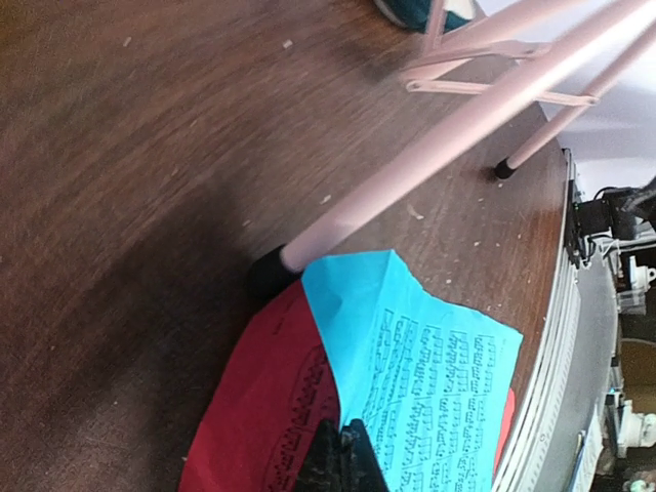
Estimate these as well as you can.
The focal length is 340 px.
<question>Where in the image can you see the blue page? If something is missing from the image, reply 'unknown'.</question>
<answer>[431, 379]</answer>
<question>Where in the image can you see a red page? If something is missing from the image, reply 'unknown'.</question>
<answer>[256, 400]</answer>
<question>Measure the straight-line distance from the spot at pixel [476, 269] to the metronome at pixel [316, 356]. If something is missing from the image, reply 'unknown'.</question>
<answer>unknown</answer>
